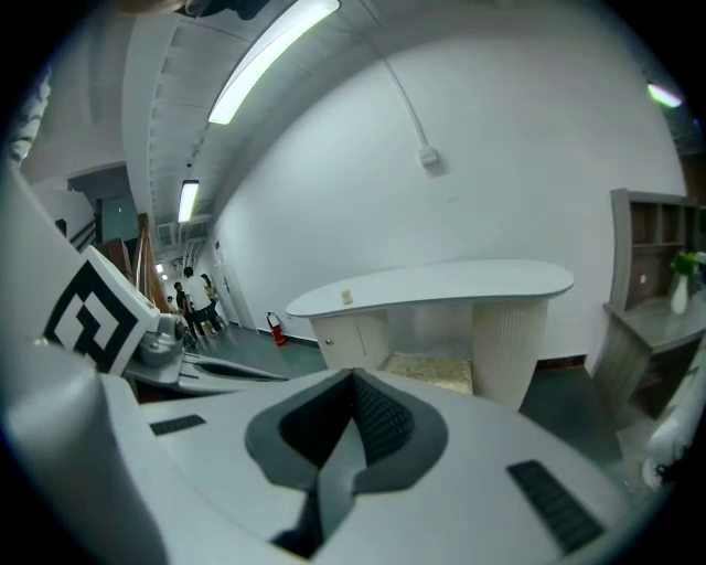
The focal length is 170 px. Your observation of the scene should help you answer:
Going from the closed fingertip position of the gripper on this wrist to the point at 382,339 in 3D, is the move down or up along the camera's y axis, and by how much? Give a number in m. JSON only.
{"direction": "down", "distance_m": 0.200}

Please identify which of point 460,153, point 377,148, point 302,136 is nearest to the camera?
point 460,153

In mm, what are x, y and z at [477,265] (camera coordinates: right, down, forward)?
(566, -92, 658)

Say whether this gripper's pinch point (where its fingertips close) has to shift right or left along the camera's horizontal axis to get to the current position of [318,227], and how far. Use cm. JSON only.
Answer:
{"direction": "left", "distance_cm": 27.4}

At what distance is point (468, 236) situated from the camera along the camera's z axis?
0.781m

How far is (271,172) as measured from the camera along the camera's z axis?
1375 mm

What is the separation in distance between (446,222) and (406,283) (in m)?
0.475

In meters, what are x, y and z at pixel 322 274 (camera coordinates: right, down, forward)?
(-0.259, -0.096, 1.389)

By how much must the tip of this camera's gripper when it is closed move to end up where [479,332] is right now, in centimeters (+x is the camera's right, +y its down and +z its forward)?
(46.3, 11.8, 40.2)

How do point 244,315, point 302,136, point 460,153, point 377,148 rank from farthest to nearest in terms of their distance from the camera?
1. point 244,315
2. point 302,136
3. point 377,148
4. point 460,153

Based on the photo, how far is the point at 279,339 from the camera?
203.8cm

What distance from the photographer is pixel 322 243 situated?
4.257ft

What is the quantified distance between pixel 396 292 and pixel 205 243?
13.976 feet

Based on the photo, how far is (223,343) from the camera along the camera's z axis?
2391 mm

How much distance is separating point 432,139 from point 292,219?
1.224 m

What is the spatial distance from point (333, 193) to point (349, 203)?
6.22 inches

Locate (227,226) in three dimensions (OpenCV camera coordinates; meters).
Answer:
(-1.941, -0.911, 2.144)

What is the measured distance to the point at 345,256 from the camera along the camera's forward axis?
1.222m

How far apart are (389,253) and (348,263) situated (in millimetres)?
334

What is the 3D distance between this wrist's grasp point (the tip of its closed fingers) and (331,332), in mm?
593

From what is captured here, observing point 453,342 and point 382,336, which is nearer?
point 382,336

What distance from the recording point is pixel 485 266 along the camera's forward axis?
1.953 ft

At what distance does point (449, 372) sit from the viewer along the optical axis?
529mm

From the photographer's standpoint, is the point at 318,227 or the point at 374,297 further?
the point at 318,227

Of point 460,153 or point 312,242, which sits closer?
point 460,153

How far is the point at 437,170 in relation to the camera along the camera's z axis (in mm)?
753

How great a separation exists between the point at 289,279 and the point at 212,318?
2.773 meters
